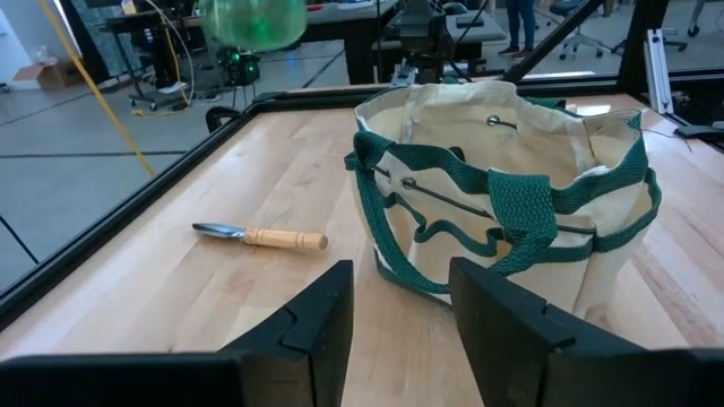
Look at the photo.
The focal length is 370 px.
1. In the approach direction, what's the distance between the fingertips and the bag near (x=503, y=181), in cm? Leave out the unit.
5.1
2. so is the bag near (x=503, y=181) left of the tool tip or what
No.
